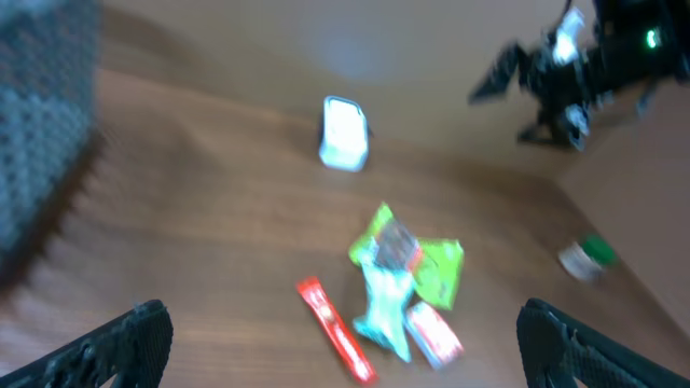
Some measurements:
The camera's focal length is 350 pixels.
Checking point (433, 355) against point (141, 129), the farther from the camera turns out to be point (141, 129).
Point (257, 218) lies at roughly 0.556 meters from the camera.
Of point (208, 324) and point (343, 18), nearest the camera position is point (208, 324).
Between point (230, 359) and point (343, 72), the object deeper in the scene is point (343, 72).
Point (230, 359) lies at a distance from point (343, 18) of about 0.619 meters.
